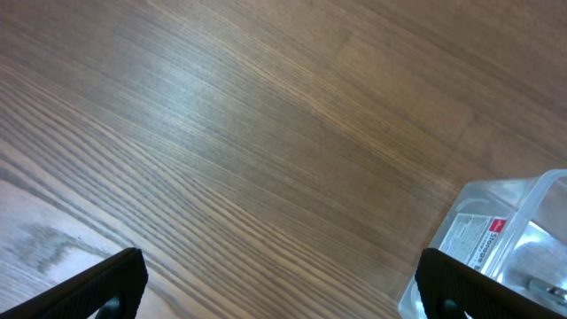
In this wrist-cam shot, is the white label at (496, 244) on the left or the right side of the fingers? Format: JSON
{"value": "right"}
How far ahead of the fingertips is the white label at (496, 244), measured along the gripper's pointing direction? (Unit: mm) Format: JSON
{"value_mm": 97}
